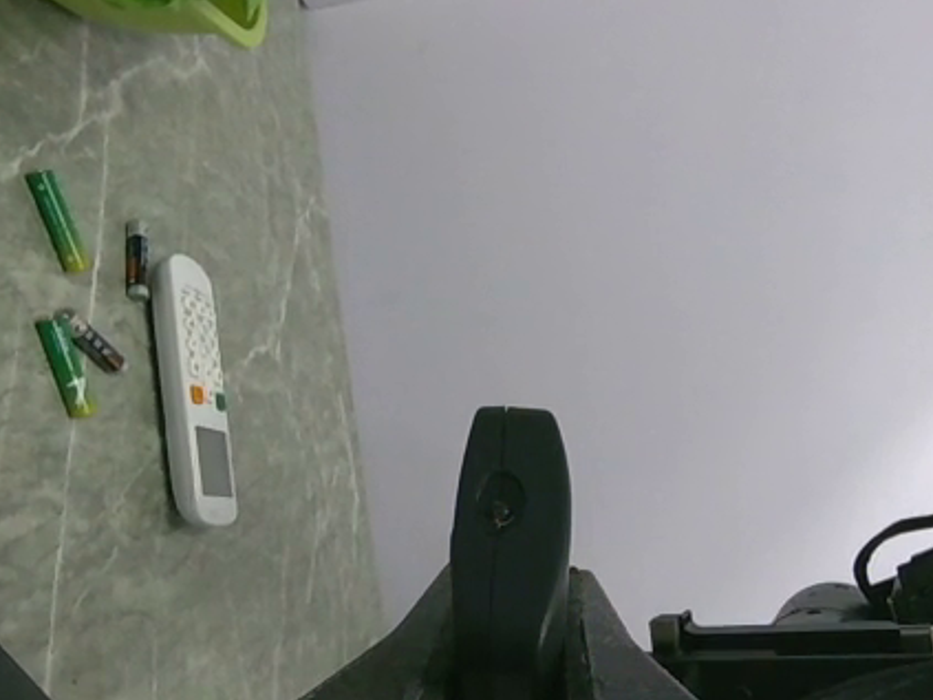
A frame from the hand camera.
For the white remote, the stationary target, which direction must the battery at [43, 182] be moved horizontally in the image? right
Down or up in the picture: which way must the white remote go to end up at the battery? up
